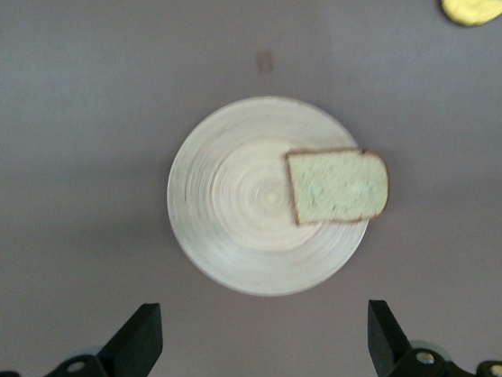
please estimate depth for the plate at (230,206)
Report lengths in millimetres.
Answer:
~549mm
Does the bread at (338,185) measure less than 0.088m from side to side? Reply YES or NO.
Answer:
NO
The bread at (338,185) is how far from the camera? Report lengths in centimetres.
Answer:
~50.8cm
